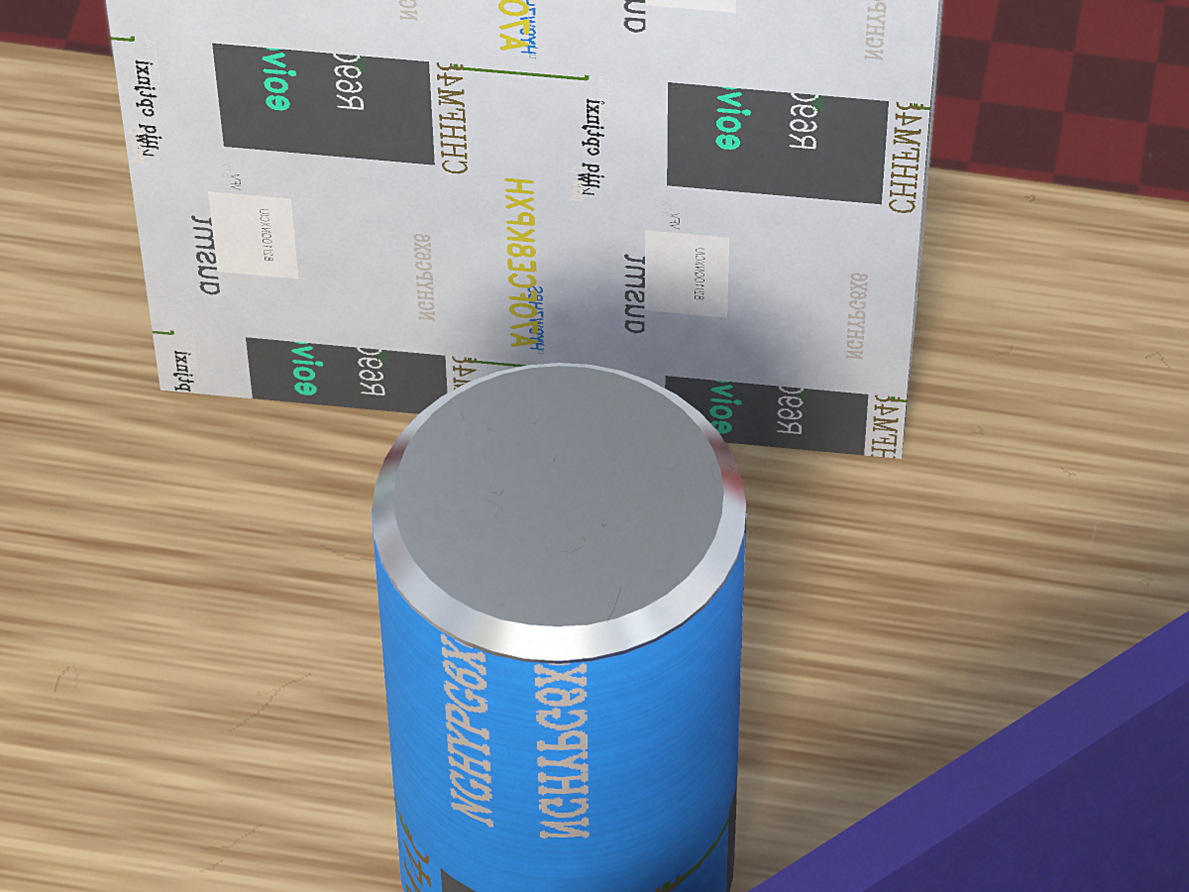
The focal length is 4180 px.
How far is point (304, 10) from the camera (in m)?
0.808
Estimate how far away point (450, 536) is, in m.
0.728
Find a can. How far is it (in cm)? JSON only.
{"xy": [562, 636], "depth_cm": 71.6}
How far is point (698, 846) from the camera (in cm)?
78.3
